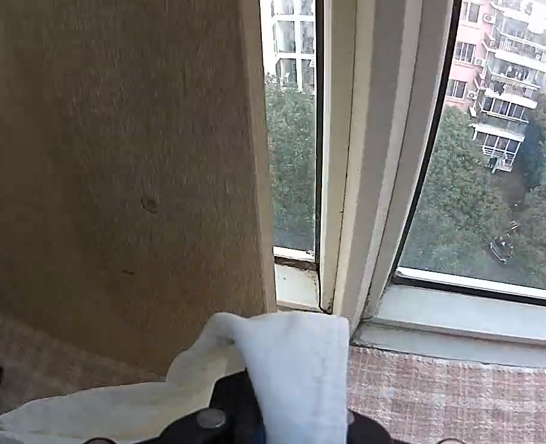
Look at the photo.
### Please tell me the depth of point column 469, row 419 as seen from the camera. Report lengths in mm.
267 mm

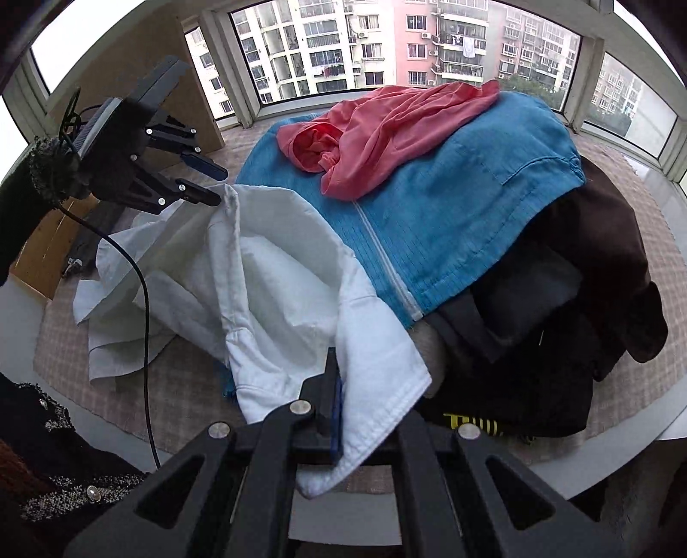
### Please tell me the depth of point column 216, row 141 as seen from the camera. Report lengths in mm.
474 mm

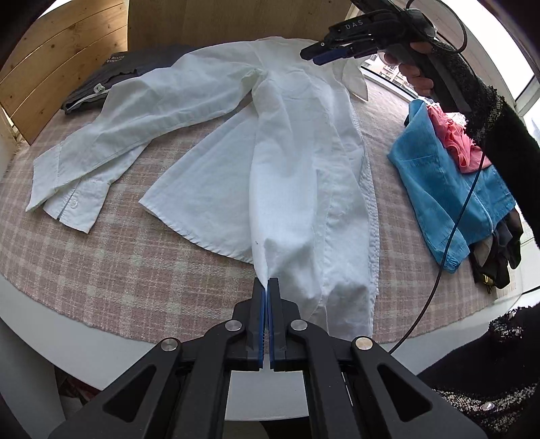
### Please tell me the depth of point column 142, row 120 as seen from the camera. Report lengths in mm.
192 mm

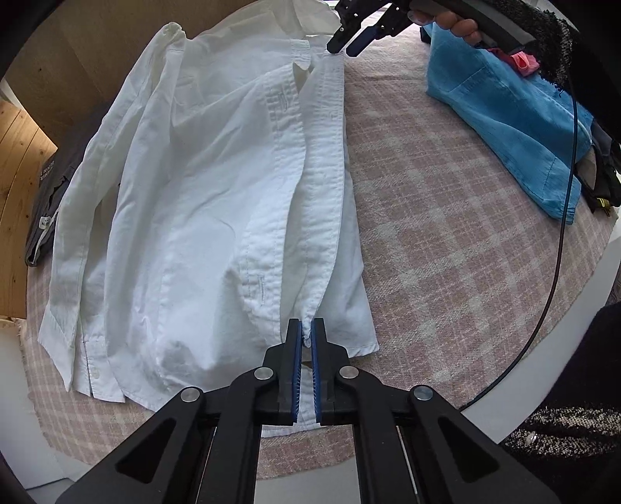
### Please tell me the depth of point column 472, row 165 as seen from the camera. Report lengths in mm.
178 mm

